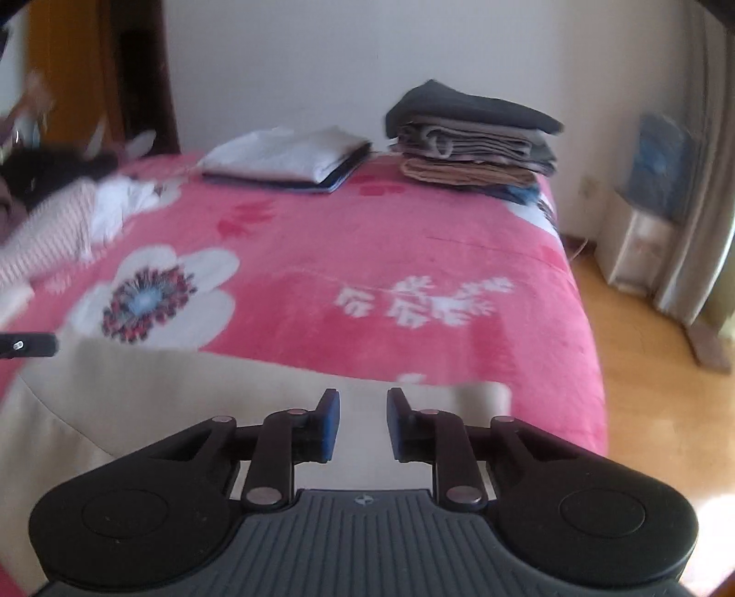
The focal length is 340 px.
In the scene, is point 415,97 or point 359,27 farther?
point 359,27

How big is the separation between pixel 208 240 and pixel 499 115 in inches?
18.06

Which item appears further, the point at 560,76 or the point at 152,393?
the point at 560,76

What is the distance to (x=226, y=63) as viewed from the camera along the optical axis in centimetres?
127.4

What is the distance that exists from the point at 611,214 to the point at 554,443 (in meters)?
1.523

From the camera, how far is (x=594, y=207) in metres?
1.212

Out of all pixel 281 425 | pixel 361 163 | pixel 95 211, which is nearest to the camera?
pixel 281 425

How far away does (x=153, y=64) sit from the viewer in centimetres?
135.2

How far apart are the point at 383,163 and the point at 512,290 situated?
1.419 feet

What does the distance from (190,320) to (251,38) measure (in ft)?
5.281

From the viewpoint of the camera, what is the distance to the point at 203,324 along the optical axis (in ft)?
0.995

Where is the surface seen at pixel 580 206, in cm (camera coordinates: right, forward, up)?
(94.4, 123.6, 47.1)

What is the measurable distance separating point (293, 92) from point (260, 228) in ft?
4.146

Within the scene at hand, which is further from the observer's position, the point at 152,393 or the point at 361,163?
the point at 361,163

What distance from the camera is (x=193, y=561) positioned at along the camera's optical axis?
37mm

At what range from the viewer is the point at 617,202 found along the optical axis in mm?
1070

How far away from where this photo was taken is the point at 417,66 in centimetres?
111.2

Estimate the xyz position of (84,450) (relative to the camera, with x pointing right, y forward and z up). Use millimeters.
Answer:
(-205, 174, -99)

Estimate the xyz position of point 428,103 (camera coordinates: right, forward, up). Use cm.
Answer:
(9.6, 44.5, 31.9)

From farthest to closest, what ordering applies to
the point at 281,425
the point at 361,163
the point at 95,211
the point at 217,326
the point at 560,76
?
the point at 560,76
the point at 361,163
the point at 95,211
the point at 217,326
the point at 281,425

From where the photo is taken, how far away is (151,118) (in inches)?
63.86

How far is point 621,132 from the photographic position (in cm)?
96.3

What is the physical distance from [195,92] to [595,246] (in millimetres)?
2174
